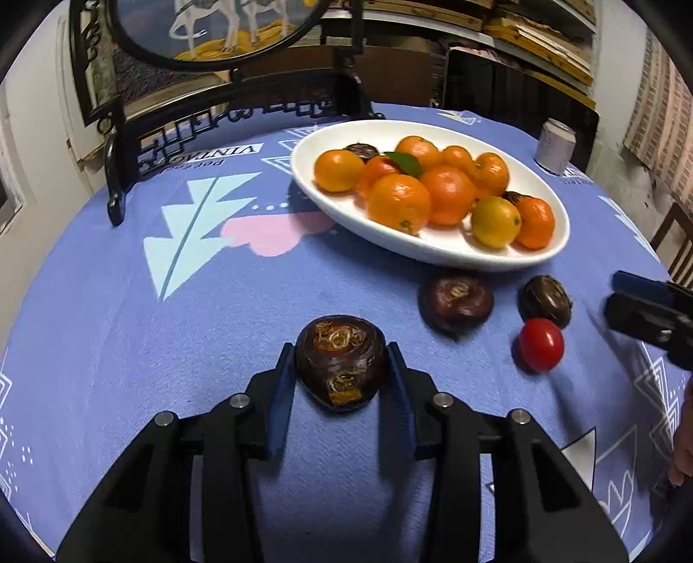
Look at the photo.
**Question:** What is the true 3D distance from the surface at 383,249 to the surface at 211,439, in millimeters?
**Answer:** About 152 millimeters.

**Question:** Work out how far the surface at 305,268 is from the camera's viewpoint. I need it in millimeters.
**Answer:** Approximately 167 millimeters.

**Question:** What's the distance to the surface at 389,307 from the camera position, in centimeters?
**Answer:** Around 14.9 centimeters.

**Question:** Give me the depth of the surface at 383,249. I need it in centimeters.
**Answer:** About 17.9 centimeters.

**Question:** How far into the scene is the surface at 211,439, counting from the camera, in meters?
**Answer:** About 0.058 meters from the camera.

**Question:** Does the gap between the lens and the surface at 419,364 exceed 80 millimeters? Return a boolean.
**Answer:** True

